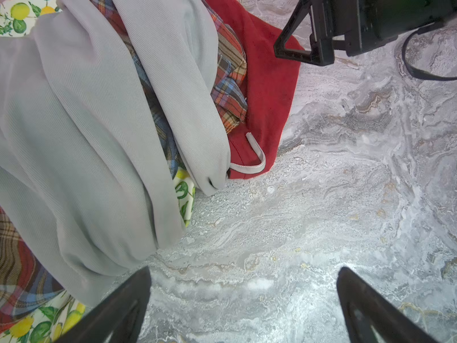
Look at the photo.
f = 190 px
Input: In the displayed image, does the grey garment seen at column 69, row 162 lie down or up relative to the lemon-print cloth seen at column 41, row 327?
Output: Up.
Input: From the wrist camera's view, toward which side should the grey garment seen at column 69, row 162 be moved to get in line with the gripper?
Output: Right.
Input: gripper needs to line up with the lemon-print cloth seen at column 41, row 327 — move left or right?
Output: Left.
